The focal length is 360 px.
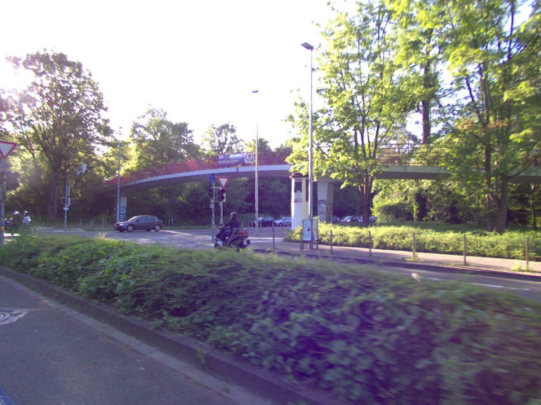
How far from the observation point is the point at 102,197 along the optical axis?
5253 cm

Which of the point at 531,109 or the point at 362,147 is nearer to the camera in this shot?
the point at 531,109

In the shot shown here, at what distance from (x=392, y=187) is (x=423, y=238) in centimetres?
1969

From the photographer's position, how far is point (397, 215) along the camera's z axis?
33983 mm

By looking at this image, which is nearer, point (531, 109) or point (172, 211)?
point (531, 109)

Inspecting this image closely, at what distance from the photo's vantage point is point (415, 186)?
30.0 m

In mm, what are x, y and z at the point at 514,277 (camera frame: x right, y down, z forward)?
(6297, 1885, 9252)

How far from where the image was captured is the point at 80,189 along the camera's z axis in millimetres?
50803

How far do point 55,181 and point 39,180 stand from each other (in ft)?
6.95

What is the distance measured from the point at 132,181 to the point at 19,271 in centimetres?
3927

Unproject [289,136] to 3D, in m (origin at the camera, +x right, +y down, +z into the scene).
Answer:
(1.05, -3.49, 19.43)

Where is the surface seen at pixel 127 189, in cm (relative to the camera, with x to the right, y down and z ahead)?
(-1867, -162, 4677)

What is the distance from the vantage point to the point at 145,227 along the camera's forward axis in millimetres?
30991

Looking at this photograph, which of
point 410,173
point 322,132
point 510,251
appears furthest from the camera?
point 410,173

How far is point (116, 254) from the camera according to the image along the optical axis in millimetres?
6517

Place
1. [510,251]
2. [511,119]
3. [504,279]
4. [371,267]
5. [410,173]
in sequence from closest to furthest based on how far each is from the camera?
[504,279]
[371,267]
[510,251]
[511,119]
[410,173]

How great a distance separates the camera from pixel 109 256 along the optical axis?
640 cm

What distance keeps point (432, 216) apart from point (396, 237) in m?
15.9

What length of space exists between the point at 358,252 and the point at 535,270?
622 centimetres

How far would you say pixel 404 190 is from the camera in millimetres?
32908

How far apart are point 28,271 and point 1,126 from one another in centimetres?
3791

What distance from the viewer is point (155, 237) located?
28271 mm

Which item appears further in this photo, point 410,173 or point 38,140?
point 38,140
